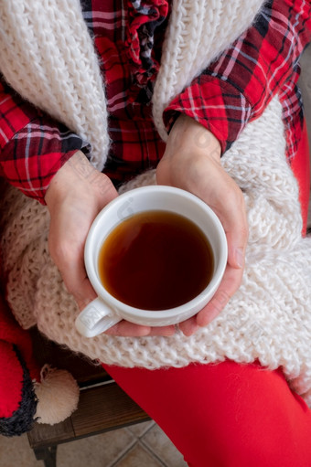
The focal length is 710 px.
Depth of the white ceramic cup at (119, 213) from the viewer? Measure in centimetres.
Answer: 54.7 cm
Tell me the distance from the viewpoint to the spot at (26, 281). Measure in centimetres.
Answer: 65.4 cm
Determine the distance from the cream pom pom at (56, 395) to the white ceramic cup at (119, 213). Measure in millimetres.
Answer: 248 mm
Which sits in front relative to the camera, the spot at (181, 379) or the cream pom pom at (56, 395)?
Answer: The spot at (181, 379)
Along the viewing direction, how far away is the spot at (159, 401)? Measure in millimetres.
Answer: 621 mm
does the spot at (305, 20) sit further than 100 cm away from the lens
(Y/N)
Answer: N
